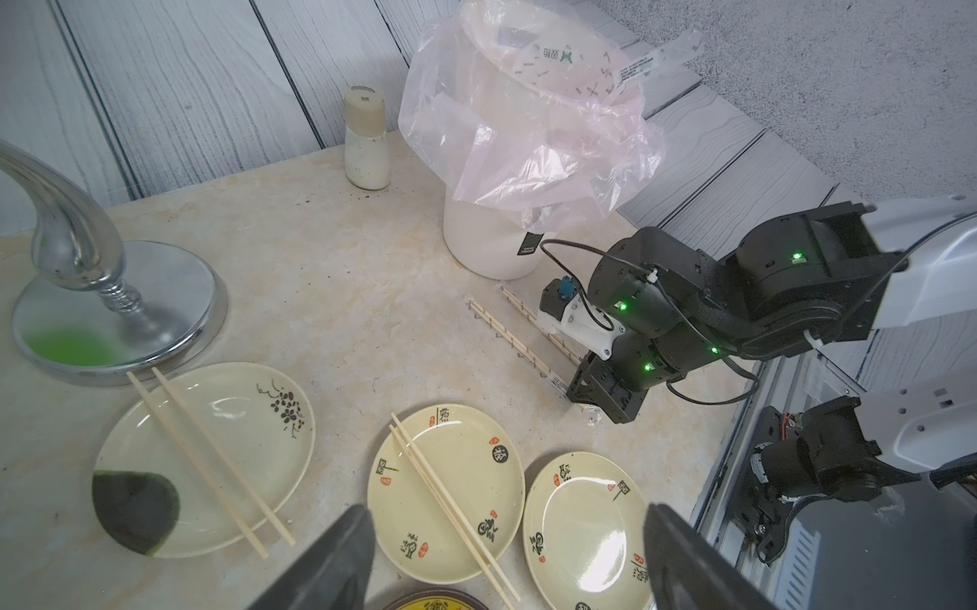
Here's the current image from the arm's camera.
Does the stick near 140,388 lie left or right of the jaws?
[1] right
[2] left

[2]

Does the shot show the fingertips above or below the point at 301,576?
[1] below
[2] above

[2]

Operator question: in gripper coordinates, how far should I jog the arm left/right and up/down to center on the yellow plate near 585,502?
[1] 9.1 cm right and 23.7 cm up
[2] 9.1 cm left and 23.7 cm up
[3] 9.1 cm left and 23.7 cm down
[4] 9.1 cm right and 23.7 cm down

[4]

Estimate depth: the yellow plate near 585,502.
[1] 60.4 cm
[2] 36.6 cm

[2]

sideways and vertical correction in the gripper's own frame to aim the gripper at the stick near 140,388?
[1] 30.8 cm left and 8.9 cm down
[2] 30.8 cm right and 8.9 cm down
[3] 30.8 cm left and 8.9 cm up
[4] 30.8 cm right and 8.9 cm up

[1]

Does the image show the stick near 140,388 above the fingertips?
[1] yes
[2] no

[1]

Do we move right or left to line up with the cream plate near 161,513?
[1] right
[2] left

[2]

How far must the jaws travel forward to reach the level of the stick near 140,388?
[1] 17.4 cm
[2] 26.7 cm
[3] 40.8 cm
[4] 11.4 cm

[1]

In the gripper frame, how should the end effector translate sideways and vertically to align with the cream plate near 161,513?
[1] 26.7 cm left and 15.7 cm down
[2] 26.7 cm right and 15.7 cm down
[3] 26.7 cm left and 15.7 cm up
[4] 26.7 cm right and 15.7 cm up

[1]

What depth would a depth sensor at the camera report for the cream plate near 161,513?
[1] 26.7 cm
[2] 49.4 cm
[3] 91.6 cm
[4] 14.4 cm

[1]

